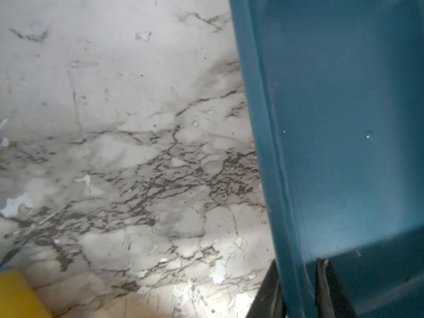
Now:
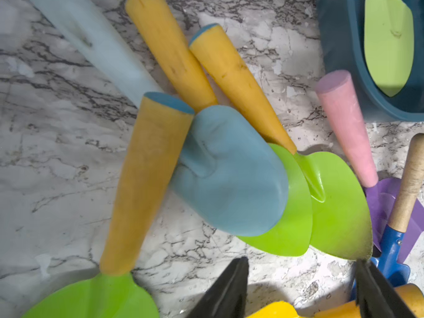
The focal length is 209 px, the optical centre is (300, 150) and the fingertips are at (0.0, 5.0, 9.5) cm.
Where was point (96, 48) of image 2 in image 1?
out of view
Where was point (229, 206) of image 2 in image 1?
out of view
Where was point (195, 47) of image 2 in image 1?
out of view
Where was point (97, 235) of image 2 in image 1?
out of view
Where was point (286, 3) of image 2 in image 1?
[227, 165]
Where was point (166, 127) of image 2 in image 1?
out of view
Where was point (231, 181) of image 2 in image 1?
out of view
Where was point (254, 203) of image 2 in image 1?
out of view
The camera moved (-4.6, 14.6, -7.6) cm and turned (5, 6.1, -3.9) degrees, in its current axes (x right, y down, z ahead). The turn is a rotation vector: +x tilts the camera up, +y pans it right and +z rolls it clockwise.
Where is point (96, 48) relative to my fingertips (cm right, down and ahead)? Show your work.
In image 1: out of view, so can't triangulate
Depth by eye ~ 12.0 cm
Right of the camera ~ -11.7 cm
Down from the camera ~ -5.5 cm
Offset = (right, down, depth) - fingertips = (-11.7, -5.5, 12.0) - (0.0, 5.0, 9.5) = (-11.7, -10.5, 2.5) cm
Between the fingers? no
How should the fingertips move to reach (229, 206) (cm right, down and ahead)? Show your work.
In image 1: out of view, so can't triangulate
Depth by eye ~ 14.1 cm
Right of the camera ~ -4.8 cm
Down from the camera ~ 3.5 cm
Offset = (right, down, depth) - fingertips = (-4.8, 3.5, 14.1) - (0.0, 5.0, 9.5) = (-4.8, -1.5, 4.6) cm
Between the fingers? no
